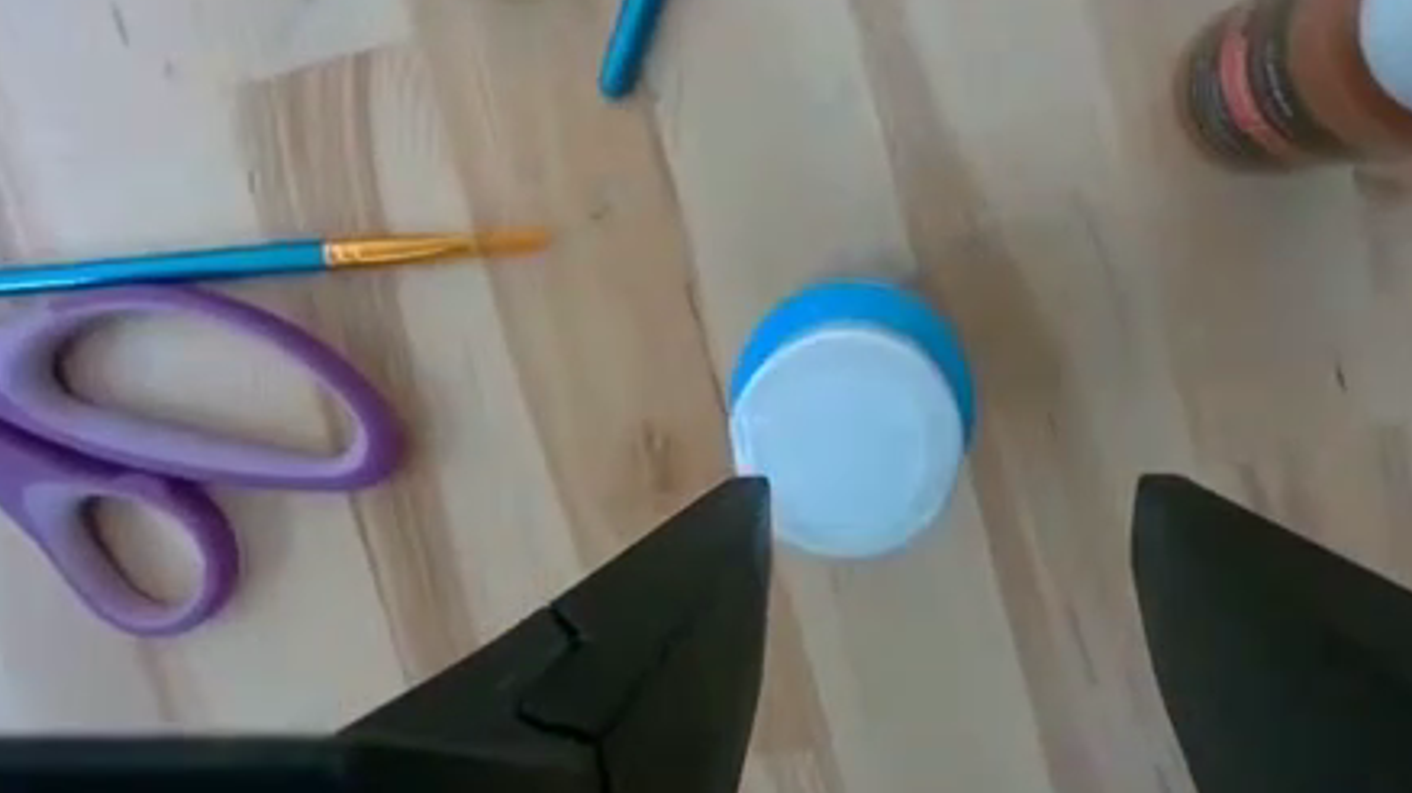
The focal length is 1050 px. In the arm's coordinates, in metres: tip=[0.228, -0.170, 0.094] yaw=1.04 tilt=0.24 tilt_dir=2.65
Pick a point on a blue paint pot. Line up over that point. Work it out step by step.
Blue paint pot: pixel (849, 375)
Going straight down, the gripper lands at: (953, 492)
Gap right in the picture ≈ -0.012 m
Gap up in the picture ≈ 0.014 m
Picture right, in the arm's axes = (cos(yaw), sin(yaw)) = (cos(1.04), sin(1.04)) = (0.506, 0.862)
Picture up, in the arm's axes = (-sin(yaw), cos(yaw)) = (-0.862, 0.506)
Move = gap right × picture right + gap up × picture up = -0.012 × (0.506, 0.862) + 0.014 × (-0.862, 0.506) = (-0.018, -0.003) m
Goal = tip + move = (0.228, -0.170) + (-0.018, -0.003) = (0.210, -0.173) m
Distance to move = √((-0.018)² + (-0.003)²) = 0.018 m
Already lined up (within 0.02 m)? 0.018 < 0.02, so yes
